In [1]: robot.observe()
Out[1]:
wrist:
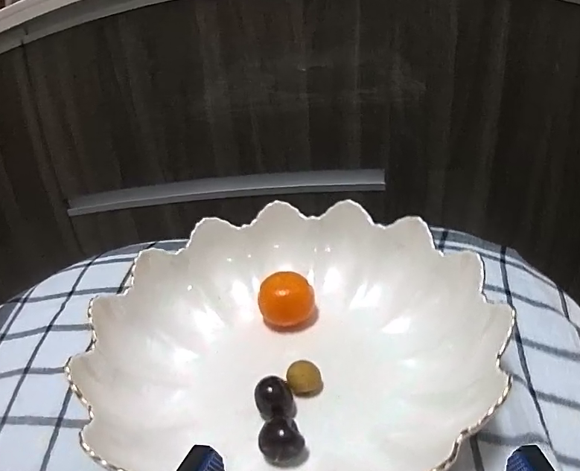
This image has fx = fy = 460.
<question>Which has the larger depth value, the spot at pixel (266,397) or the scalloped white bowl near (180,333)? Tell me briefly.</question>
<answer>The scalloped white bowl near (180,333) lies farther out.</answer>
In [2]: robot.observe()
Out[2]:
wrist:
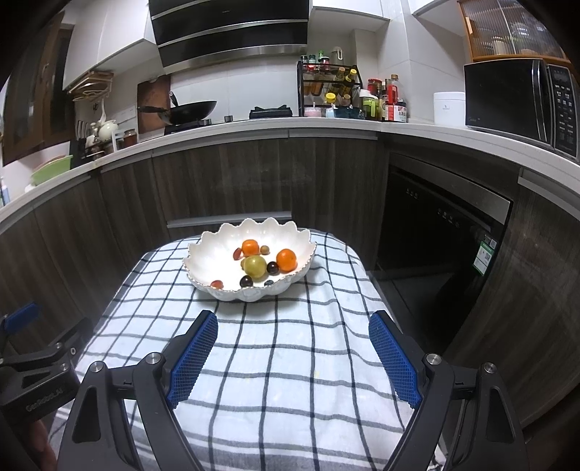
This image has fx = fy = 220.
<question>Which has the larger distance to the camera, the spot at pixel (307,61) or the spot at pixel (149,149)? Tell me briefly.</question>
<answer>The spot at pixel (307,61) is the more distant one.</answer>
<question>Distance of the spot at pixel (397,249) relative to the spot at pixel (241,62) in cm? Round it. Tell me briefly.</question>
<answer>About 136 centimetres, straight-line.</answer>
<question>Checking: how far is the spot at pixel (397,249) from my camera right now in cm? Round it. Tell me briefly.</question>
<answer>I'd estimate 81 centimetres.</answer>
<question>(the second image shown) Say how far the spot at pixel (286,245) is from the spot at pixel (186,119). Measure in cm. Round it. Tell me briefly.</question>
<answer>~89 centimetres</answer>
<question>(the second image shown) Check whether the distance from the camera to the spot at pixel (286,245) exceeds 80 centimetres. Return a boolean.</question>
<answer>false</answer>
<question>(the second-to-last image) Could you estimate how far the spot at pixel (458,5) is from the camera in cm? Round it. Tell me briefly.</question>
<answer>58 centimetres or so.</answer>
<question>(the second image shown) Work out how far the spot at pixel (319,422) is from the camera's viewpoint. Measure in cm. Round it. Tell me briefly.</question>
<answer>Approximately 21 centimetres.</answer>
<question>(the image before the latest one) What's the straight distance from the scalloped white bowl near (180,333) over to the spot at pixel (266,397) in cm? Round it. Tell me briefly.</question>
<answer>It's about 11 centimetres.</answer>
